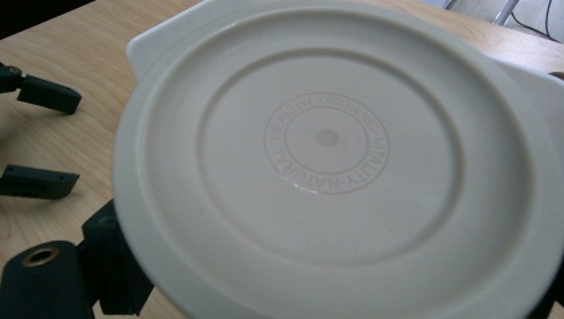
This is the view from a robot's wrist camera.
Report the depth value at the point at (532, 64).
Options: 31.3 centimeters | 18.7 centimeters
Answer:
31.3 centimeters
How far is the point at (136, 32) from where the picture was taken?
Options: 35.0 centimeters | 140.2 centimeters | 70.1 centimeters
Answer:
35.0 centimeters
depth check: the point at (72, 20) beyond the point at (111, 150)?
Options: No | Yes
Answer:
Yes
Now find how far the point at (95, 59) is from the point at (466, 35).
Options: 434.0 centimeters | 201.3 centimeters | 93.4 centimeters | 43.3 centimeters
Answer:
43.3 centimeters
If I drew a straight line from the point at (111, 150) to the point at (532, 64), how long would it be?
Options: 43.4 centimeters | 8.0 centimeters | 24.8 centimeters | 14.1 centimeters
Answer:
43.4 centimeters
